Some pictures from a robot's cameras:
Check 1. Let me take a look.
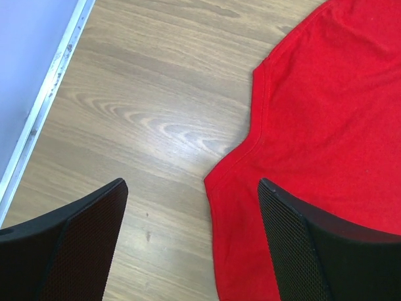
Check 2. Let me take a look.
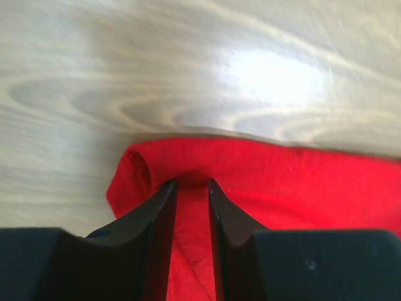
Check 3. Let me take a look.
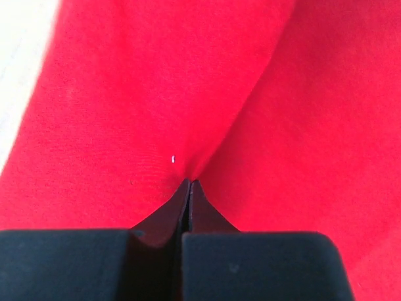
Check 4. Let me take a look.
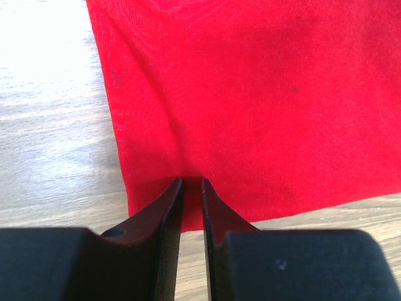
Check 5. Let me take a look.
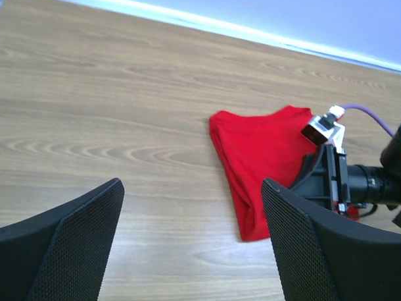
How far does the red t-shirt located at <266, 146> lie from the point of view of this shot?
45.1 cm
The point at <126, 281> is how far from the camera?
31.7 cm
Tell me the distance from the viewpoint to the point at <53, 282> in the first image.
7.7 cm
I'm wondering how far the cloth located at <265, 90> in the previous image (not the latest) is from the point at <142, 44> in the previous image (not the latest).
6.9 cm
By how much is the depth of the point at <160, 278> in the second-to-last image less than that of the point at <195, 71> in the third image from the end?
7.2 cm
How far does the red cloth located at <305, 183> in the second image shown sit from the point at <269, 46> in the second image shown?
9.1 cm
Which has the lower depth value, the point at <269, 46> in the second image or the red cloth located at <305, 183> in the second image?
the point at <269, 46> in the second image
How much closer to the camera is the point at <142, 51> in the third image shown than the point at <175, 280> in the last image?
18.9 cm
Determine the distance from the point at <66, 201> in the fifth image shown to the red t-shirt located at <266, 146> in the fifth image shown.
32.4 cm
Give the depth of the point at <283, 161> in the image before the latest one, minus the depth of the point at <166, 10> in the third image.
2.3 cm
